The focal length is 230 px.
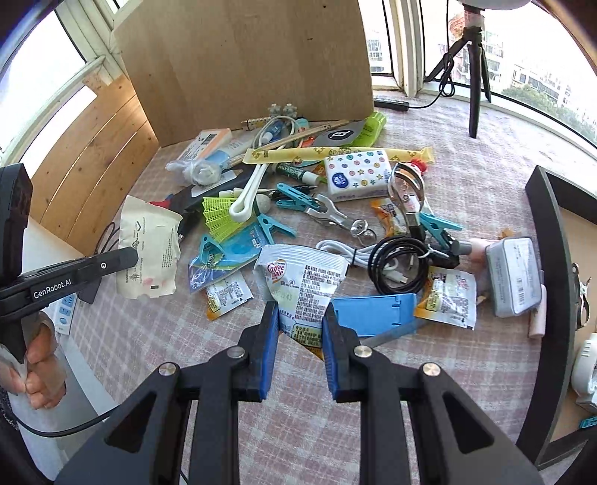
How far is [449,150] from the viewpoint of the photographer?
24.6cm

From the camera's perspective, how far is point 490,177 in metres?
0.211

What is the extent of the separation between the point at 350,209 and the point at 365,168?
48 mm

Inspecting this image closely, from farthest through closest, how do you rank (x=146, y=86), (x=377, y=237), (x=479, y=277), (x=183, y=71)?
(x=146, y=86) > (x=183, y=71) > (x=377, y=237) > (x=479, y=277)

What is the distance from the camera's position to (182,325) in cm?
23.5

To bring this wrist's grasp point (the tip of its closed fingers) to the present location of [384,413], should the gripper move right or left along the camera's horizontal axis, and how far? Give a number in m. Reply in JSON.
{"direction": "right", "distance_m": 0.022}

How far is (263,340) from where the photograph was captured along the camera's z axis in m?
0.080

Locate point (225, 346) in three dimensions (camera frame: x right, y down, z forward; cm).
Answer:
(-7.4, 9.7, 20.9)

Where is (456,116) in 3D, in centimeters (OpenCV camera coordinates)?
(26.6, -22.5, 27.4)

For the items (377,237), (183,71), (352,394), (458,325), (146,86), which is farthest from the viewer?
(146,86)

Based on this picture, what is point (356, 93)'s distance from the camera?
276mm

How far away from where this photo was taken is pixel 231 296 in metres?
0.228

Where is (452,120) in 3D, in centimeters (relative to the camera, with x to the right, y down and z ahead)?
(25.3, -21.2, 27.2)

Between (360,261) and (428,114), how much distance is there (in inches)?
11.77

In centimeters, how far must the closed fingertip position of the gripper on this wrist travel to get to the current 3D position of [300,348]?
8.1

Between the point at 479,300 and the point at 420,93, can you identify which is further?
the point at 420,93

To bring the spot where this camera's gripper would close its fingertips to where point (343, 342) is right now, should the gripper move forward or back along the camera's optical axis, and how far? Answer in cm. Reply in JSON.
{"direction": "back", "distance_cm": 4.8}

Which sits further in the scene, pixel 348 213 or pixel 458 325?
pixel 348 213

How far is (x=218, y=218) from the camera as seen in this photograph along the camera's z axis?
9.62 inches

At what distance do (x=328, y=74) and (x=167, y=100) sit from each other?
1.155ft

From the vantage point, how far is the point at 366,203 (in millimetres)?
241

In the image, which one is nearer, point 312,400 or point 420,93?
point 312,400

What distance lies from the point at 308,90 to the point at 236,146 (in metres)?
0.144

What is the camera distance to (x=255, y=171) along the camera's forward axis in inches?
10.60

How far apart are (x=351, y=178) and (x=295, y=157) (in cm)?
8.0

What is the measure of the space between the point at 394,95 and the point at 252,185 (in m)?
0.326

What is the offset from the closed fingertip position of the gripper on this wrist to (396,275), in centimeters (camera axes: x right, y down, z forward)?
(8.5, -1.4, 6.3)
